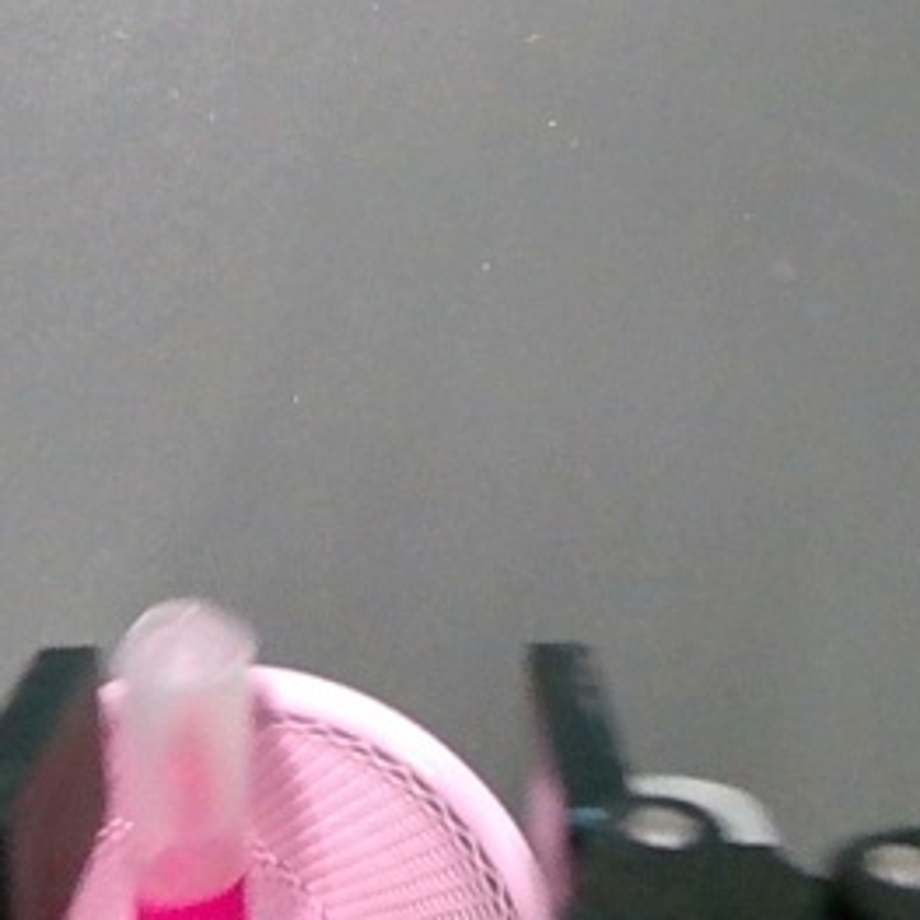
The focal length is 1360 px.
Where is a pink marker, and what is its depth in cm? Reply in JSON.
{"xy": [187, 659], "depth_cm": 17.3}
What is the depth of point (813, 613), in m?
0.308
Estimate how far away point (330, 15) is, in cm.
35.7
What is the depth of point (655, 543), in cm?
30.7
